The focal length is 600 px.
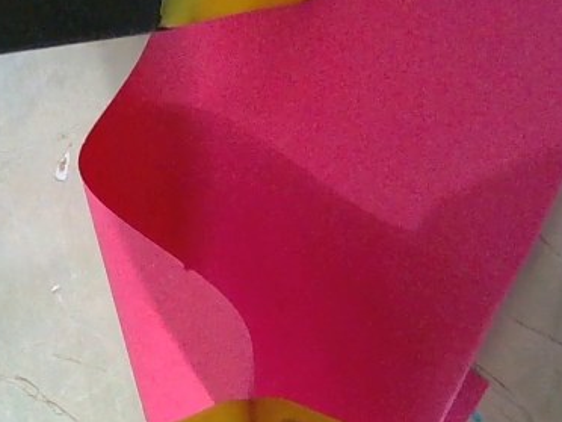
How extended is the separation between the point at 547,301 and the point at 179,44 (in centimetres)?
9.1

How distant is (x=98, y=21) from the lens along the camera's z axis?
7.9 centimetres

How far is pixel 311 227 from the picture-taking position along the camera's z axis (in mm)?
116

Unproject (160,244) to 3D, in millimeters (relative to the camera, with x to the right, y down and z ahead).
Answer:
(-29, 8, 141)

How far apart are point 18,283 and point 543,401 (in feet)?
0.489

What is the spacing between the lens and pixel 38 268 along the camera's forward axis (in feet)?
0.565

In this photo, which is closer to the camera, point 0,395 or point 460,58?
point 460,58

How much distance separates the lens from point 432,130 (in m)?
0.100

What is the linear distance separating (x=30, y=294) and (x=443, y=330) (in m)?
0.127

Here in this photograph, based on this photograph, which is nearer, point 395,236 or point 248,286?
point 395,236

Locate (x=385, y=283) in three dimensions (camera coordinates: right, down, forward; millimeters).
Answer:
(19, 13, 107)

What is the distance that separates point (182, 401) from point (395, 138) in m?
0.080

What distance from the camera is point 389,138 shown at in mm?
105

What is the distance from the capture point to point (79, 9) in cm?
7.7

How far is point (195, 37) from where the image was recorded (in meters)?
0.130

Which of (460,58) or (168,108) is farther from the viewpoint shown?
(168,108)

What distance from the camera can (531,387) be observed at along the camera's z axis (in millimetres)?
94

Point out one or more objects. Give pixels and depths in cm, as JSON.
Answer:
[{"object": "paper", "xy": [432, 102], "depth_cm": 10.0}]
